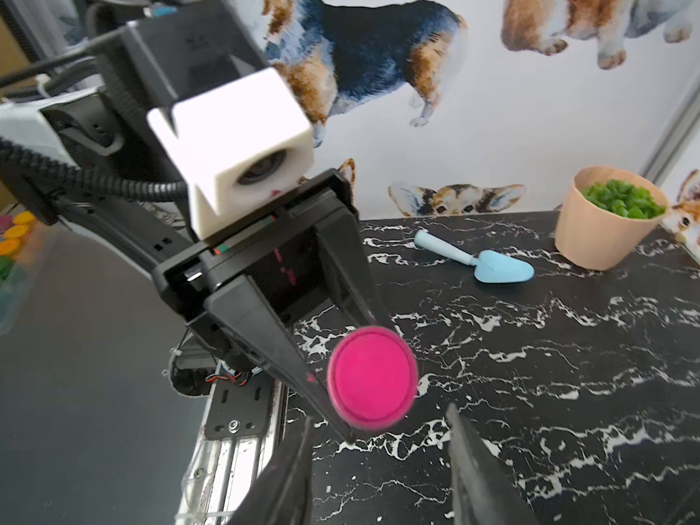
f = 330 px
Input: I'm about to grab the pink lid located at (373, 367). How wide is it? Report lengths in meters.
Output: 0.030 meters
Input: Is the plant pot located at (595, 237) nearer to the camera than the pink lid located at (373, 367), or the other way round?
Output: the pink lid
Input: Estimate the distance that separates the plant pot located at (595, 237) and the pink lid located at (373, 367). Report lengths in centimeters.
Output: 51.7 centimeters
